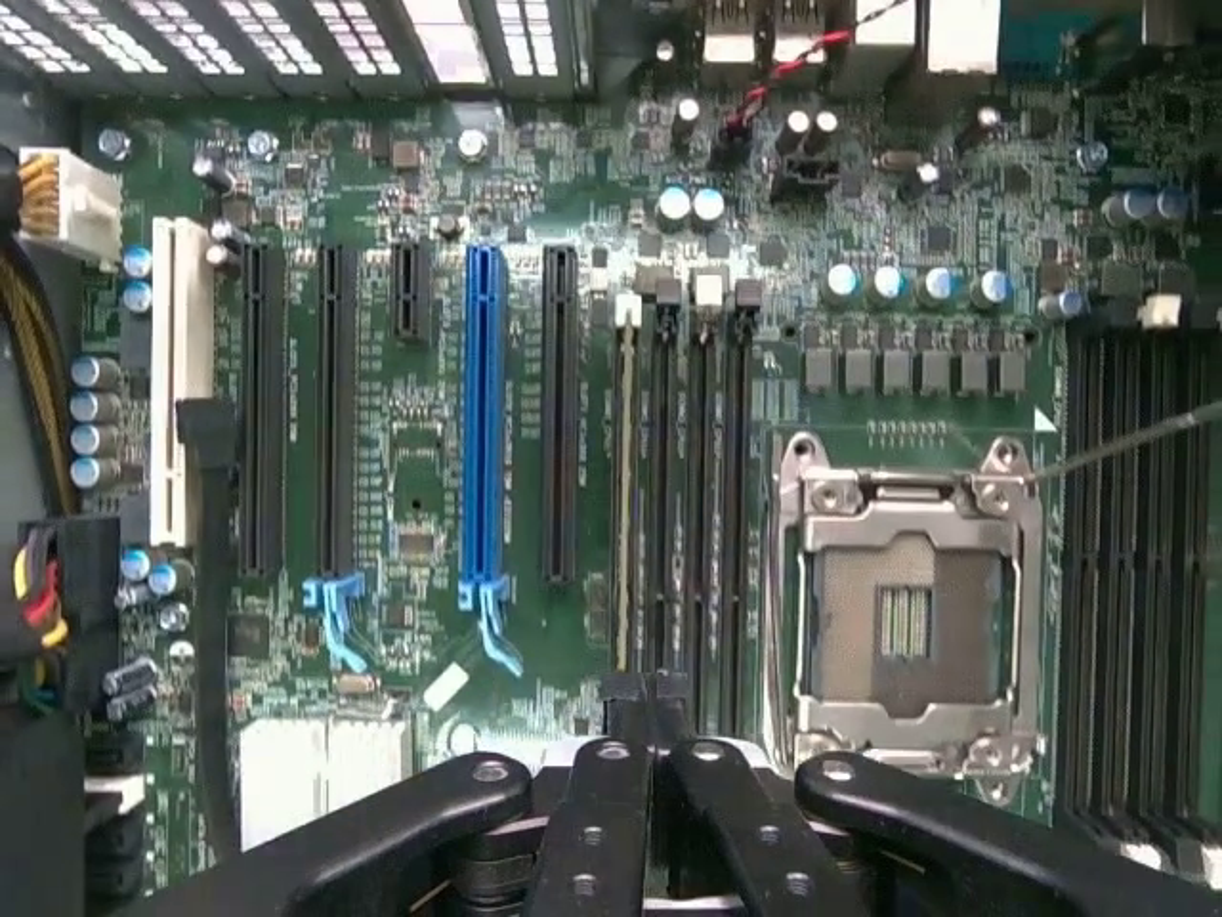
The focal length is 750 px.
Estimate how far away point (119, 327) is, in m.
0.209
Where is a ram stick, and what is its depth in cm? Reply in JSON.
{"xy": [625, 478], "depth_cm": 20.6}
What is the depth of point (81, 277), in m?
0.207
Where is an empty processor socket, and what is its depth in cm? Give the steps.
Pixel: (907, 614)
Edges: (762, 612), (1039, 621)
Span in pixels = √((1039 - 762)² + (621 - 612)²) = 277 px
Physical span ≈ 7.6 cm
Depth = focal length · physical span / span in pixels = 750 · 7.6 / 277 = 20.6 cm
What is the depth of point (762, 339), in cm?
20.7
